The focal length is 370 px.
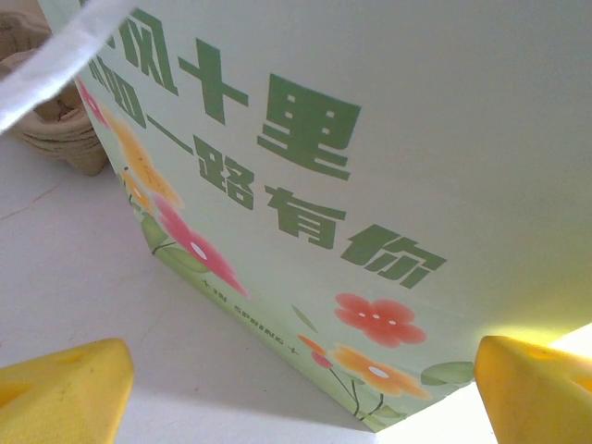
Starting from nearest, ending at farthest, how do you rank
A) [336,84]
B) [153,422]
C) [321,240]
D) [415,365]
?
[336,84]
[321,240]
[415,365]
[153,422]

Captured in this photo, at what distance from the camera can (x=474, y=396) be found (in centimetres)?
24.4

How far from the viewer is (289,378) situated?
24.0cm

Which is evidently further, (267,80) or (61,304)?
(61,304)

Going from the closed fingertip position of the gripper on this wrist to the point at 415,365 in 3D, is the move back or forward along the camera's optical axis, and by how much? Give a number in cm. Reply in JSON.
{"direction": "forward", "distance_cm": 3.4}

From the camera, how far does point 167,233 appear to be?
21.2 centimetres

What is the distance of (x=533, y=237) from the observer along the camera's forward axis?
6.5 centimetres

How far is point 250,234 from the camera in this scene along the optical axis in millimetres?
128

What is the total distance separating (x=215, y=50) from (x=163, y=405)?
222mm

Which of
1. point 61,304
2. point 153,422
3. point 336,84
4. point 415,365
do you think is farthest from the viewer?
point 61,304

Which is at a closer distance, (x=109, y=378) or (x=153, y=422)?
(x=109, y=378)

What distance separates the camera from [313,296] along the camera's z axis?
13.5 centimetres

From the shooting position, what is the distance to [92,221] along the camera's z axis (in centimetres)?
29.9

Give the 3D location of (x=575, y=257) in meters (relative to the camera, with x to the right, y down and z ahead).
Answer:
(0.049, 0.006, 0.063)

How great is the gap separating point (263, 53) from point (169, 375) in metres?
0.226

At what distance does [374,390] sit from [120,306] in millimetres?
185

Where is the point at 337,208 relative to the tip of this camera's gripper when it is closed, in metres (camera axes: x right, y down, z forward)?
(0.008, -0.038, -0.006)

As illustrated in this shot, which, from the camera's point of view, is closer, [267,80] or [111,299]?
[267,80]

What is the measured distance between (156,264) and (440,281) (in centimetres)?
24.1

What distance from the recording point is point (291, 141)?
3.02 inches

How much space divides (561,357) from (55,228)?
1.088 ft

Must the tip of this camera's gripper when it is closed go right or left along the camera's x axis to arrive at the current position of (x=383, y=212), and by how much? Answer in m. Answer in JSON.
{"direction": "right", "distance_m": 0.018}

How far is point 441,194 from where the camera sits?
6.9 cm

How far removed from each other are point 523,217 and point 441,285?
0.106 ft

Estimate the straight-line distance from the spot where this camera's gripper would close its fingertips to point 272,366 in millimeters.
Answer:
163

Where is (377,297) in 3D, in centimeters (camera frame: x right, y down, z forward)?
(2.5, 2.3, 11.0)

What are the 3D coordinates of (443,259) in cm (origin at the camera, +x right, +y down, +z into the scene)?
(3.4, 0.9, 8.4)
